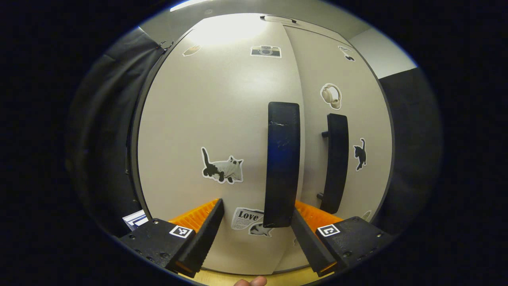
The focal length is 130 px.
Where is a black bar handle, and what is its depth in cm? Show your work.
Location: (283, 158)
Edges: (266, 164), (299, 165)
Span in the image = √((299 - 266)² + (165 - 164)²) = 33 px
Physical span ≈ 2.9 cm
Distance = focal length × physical span / span in the image = 130 × 2.9 / 33 = 11.4 cm
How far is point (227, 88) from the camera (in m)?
0.154
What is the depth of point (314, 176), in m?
0.152
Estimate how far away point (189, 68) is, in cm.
15.9
